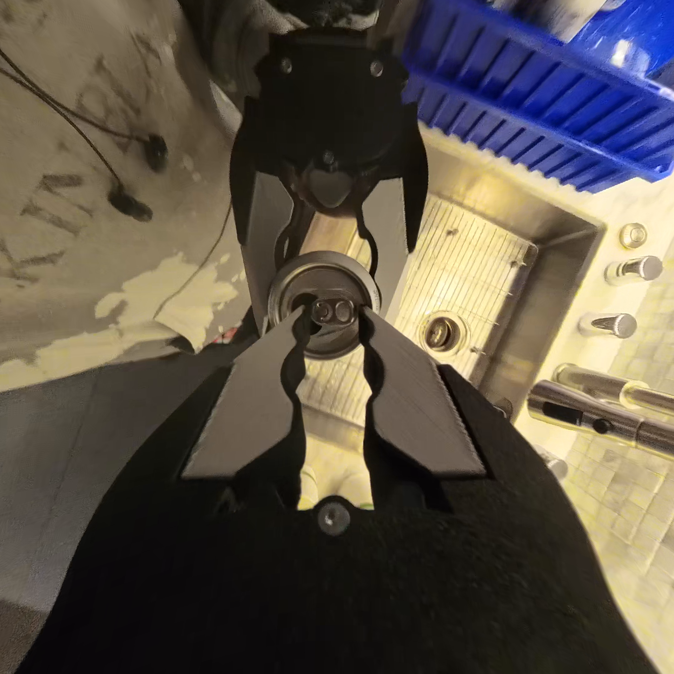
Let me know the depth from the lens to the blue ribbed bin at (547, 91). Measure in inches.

The depth is 13.8 inches.

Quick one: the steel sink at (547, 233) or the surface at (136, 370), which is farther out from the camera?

The surface at (136, 370), it's more distant.

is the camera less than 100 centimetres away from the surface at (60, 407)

No.

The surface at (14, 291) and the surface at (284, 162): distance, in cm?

Somewhere around 16.0 centimetres.

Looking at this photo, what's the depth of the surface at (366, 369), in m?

Roughly 0.111 metres.

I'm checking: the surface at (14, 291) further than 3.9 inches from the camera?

Yes.

